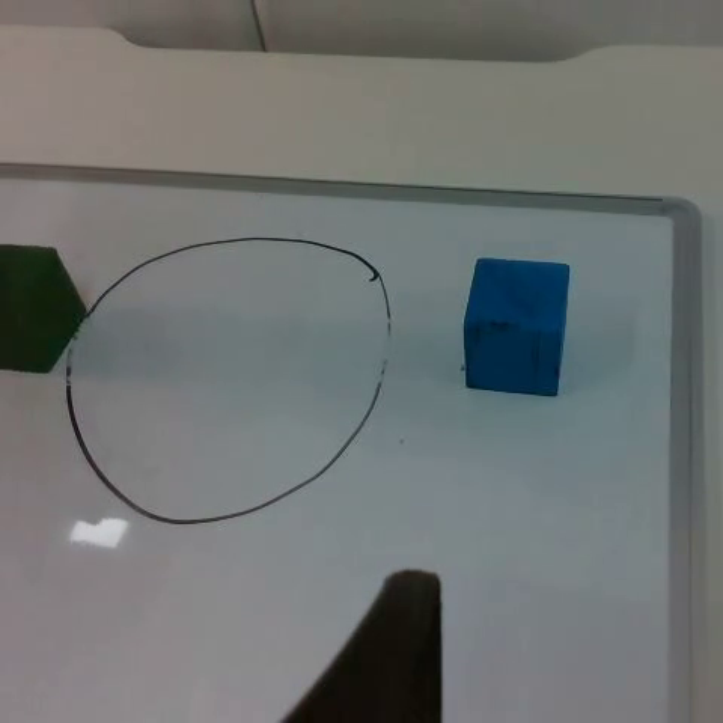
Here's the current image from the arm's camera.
Question: how far is the blue cube at (520, 324) from the green cube at (33, 308) in real life
I need it in mm.
Answer: about 256 mm

Question: check: width of the blue cube at (520, 324) < 31 mm?
Answer: nope

Question: Depth estimate for the blue cube at (520, 324), please. I need it in mm.
Answer: about 441 mm

